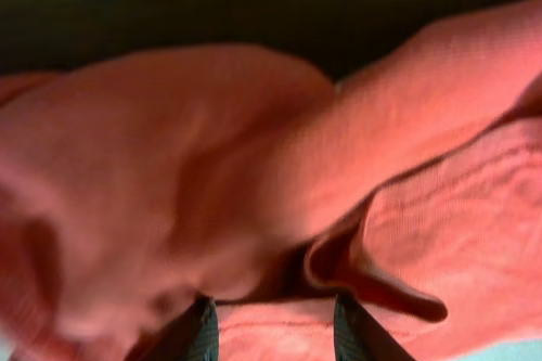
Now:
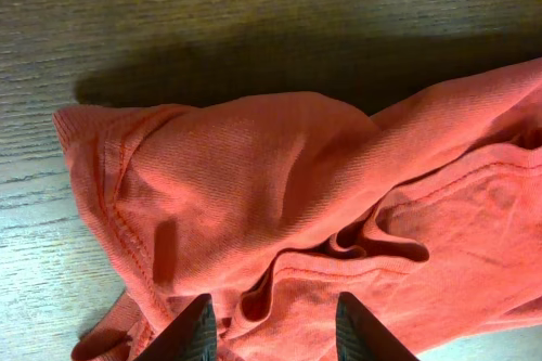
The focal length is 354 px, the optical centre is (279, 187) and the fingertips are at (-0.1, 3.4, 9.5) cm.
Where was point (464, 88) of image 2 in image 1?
[480, 24]
